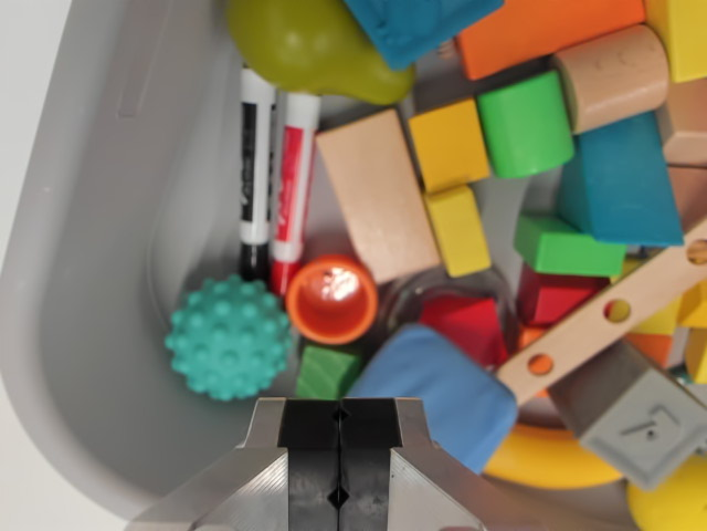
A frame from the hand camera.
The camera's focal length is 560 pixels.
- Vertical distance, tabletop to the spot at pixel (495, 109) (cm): 3.0
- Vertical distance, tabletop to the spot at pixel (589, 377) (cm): 4.3
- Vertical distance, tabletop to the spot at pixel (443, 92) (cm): 0.0
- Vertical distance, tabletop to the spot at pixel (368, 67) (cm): 3.7
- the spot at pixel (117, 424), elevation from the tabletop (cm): 8.9
